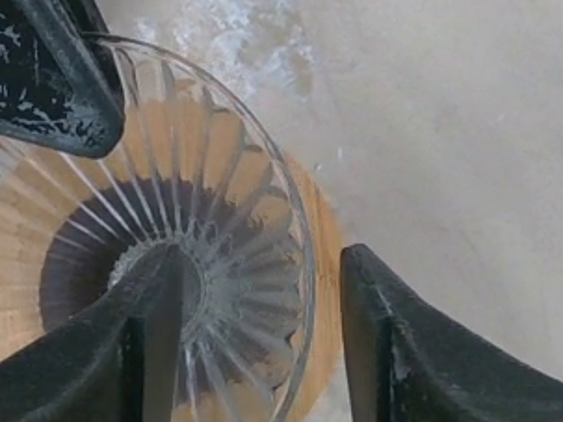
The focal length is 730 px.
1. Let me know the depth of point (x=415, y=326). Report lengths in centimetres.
~10.0 centimetres.
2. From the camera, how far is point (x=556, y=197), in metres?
~0.345 metres.
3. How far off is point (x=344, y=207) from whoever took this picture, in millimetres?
~340 millimetres.
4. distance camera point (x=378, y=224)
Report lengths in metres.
~0.339 metres.
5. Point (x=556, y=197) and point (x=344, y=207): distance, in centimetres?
~10.0 centimetres.
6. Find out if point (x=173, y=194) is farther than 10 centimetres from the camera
Yes.
